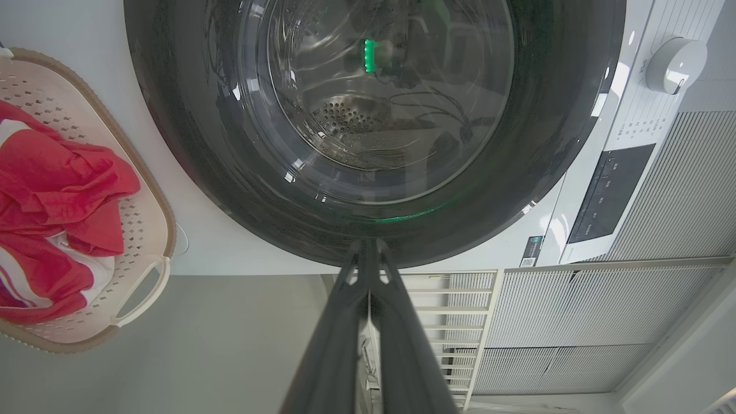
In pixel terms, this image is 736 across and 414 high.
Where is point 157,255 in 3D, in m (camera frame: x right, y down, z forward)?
(-0.296, 0.084, 0.397)

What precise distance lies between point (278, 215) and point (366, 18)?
0.259 meters

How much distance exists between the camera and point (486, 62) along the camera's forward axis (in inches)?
11.66

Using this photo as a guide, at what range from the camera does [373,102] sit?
1.155ft

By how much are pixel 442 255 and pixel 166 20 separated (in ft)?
1.327

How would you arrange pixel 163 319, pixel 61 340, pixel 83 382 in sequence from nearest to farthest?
pixel 61 340 → pixel 83 382 → pixel 163 319

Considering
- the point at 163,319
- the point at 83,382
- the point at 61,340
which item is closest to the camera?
the point at 61,340

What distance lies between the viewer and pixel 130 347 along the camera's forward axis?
0.479m

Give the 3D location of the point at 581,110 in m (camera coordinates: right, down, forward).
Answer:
(0.213, -0.085, 0.271)

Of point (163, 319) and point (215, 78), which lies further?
point (163, 319)

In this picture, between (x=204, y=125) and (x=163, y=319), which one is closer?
(x=204, y=125)

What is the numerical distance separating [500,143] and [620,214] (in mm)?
255

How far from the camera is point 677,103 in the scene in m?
0.316

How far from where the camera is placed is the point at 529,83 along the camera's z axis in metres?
0.286

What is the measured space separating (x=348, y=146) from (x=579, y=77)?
10.18 inches

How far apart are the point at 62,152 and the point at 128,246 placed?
0.169 m

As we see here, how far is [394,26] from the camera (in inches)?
11.93

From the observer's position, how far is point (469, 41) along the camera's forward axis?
29.4 cm

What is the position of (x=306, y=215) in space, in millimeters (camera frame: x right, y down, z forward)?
(-80, 25, 383)

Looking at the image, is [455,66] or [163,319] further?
[163,319]

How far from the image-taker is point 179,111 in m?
0.311

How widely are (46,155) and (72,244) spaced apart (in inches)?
4.60

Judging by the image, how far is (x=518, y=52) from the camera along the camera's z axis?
0.917 feet
